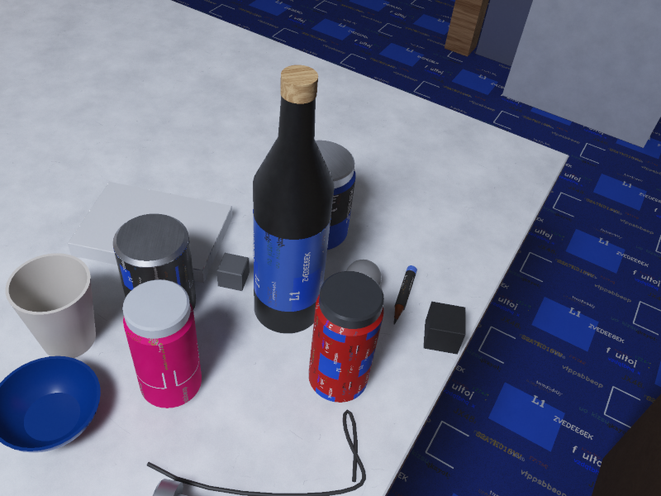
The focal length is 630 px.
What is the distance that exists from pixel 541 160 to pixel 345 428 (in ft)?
1.783

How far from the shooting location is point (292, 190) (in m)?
0.556

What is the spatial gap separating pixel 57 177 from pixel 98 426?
1.243 ft

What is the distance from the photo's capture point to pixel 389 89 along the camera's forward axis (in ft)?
3.446

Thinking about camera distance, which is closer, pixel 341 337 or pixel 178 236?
pixel 341 337

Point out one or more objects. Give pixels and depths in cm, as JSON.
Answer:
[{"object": "can", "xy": [154, 253], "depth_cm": 61.7}, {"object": "block", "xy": [444, 327], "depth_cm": 67.5}, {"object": "cup", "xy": [54, 292], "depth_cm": 65.6}]

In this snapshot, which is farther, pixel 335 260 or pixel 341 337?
pixel 335 260

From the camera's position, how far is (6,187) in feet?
2.688

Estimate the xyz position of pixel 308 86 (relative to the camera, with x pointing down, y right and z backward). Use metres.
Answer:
(-0.127, -0.017, -0.499)

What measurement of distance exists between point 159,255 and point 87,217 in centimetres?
20.0

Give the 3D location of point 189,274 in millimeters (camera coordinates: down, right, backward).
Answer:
(28, -147, -663)

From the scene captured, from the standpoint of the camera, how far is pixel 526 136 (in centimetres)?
217.5

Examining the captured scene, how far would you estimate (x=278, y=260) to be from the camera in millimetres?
613

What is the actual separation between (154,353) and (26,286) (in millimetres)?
175

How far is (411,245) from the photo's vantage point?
807 millimetres

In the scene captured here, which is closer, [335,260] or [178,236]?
[178,236]

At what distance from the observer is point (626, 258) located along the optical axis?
5.934 feet

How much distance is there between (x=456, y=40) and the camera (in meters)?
2.491
